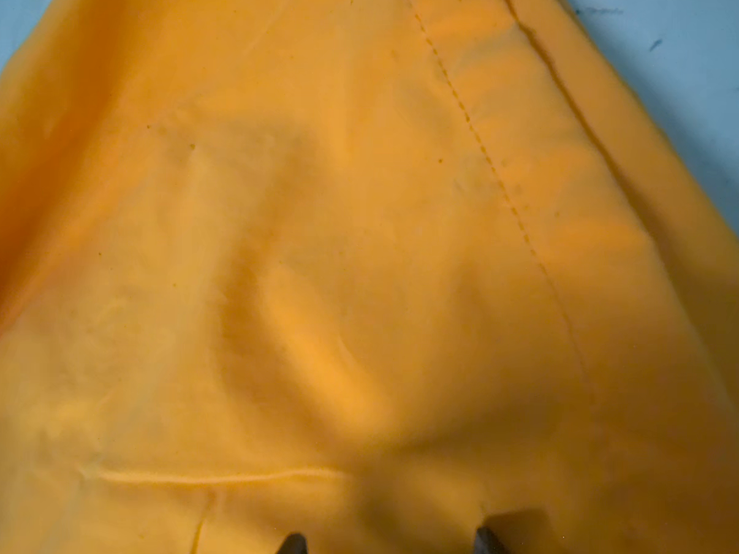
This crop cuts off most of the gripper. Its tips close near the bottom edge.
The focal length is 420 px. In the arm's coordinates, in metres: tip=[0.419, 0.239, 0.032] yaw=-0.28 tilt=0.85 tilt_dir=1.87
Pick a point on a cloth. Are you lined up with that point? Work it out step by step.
Cloth: pixel (295, 219)
Spot straight below the gripper: (382, 546)
Offset right in the image ≈ -0.025 m
Offset up in the image ≈ 0.080 m
Image right, in the arm's axes = (cos(yaw), sin(yaw)) = (cos(-0.28), sin(-0.28)) = (0.961, -0.276)
Image up, in the arm's axes = (-sin(yaw), cos(yaw)) = (0.276, 0.961)
Move = offset right × image right + offset up × image up = -0.025 × (0.961, -0.276) + 0.080 × (0.276, 0.961) = (-0.002, 0.084) m
New position = tip + move = (0.419, 0.239) + (-0.002, 0.084) = (0.417, 0.323) m
Distance to move = √((-0.002)² + 0.084²) = 0.084 m
Lined up (within 0.02 m)? 0.084 ≥ 0.02, so no
